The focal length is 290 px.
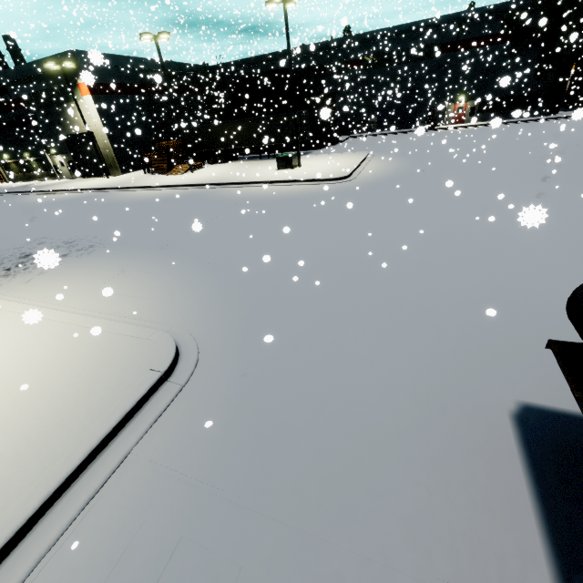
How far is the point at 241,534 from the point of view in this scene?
345 centimetres

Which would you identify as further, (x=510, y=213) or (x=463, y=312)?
(x=510, y=213)

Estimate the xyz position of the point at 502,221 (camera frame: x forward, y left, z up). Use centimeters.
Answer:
(1035, -749, 247)

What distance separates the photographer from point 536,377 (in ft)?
15.8

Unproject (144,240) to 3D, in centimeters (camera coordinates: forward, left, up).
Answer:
(1316, 664, 232)

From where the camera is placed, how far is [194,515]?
3684 mm

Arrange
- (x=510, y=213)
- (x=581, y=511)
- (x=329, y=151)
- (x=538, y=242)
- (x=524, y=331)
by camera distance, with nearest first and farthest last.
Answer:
(x=581, y=511) → (x=524, y=331) → (x=538, y=242) → (x=510, y=213) → (x=329, y=151)

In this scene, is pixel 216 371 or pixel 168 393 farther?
pixel 216 371

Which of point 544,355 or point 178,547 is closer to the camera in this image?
point 178,547

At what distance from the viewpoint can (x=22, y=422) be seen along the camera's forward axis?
4910mm

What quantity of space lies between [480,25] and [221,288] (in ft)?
143

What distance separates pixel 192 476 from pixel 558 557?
4264 mm

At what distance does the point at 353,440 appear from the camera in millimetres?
4262

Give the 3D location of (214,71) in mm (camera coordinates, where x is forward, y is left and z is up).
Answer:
(43844, 11577, 33088)

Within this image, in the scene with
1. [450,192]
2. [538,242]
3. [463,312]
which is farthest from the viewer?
[450,192]

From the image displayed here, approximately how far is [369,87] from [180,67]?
25.0m

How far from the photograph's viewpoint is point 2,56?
78.3m

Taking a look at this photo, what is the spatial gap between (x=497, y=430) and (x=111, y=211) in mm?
21757

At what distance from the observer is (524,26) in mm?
30828

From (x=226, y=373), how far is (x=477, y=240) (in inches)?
344

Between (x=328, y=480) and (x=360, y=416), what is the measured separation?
3.52 ft

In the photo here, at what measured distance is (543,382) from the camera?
4.72 m

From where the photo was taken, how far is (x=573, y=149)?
18672mm
